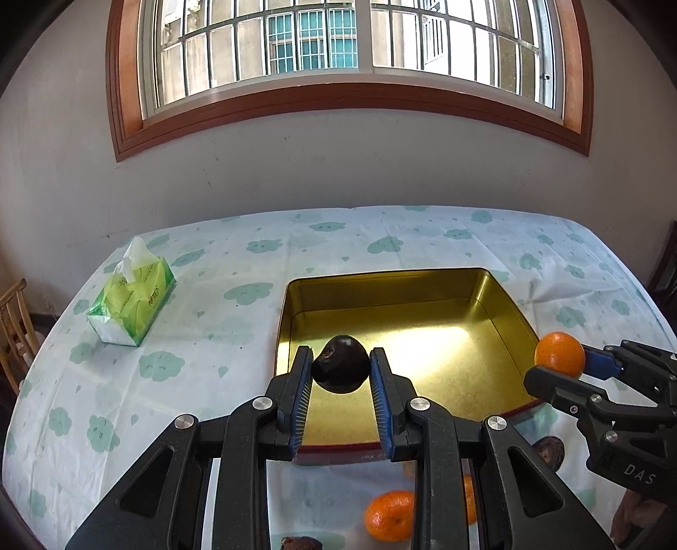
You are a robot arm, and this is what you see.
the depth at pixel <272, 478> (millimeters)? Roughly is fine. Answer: roughly 158 millimeters
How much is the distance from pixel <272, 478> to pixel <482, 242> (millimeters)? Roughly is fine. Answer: roughly 476 millimeters
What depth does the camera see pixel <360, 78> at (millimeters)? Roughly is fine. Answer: roughly 515 millimeters
